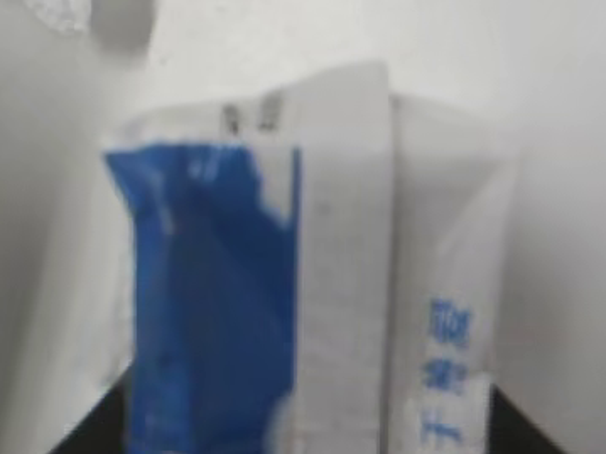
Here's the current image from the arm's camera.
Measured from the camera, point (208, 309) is 2.8 in away.
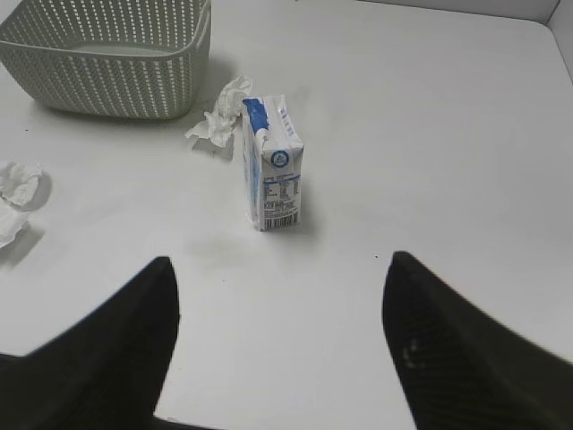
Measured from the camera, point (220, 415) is 11.7 in away.
